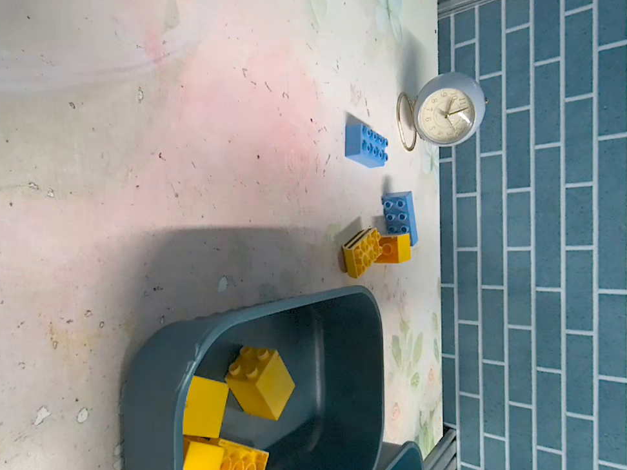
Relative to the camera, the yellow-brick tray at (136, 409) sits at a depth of 9.1 inches.
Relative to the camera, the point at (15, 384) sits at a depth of 7.8 inches.
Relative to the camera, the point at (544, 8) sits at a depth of 30.5 inches.
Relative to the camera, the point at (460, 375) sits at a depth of 33.2 inches.
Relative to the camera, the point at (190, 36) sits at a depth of 11.8 inches.
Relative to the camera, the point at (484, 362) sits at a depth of 32.4 inches.
